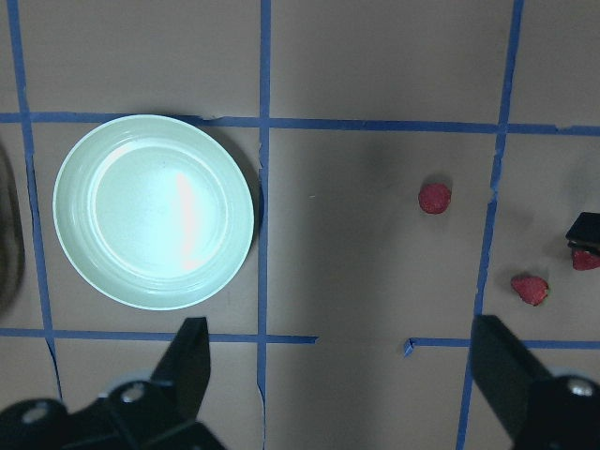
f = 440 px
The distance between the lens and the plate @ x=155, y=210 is 44.7 cm.
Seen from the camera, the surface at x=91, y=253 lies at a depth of 44.6 cm.
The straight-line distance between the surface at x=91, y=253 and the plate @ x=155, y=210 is 7.8 cm.
